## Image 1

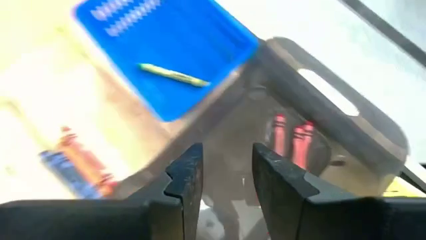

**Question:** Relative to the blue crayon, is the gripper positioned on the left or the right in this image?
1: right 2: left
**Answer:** 1

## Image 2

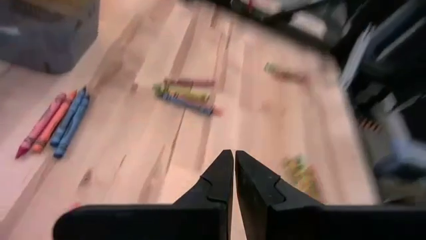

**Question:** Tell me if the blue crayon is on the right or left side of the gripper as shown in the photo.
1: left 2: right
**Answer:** 1

